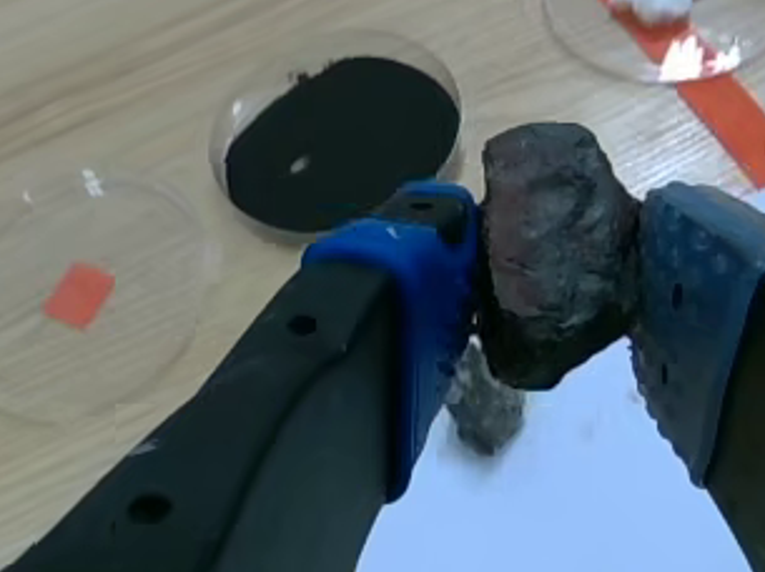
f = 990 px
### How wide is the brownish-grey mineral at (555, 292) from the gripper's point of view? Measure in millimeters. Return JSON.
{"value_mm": 20}

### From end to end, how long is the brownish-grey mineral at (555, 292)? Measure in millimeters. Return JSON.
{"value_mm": 33}

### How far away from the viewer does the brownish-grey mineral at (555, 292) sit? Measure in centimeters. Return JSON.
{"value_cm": 12.2}

